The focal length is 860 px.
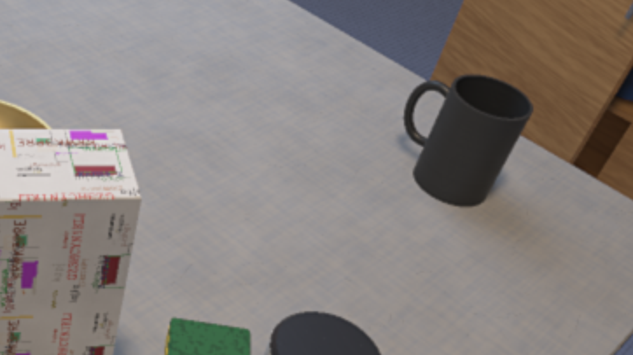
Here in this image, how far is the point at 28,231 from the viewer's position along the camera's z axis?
40.9 centimetres

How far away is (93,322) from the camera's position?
0.467 m

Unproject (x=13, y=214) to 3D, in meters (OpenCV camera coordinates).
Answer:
(-0.145, 0.017, 0.399)

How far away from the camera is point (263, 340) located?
662mm

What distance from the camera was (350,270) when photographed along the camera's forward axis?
2.480ft

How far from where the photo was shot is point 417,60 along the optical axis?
8.496 feet

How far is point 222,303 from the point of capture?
0.681 meters

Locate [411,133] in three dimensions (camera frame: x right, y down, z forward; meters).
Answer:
(0.093, -0.043, 0.905)

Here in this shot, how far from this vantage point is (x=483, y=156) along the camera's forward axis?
0.840 meters

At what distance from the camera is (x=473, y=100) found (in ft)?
2.919

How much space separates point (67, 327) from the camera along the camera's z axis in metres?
0.463
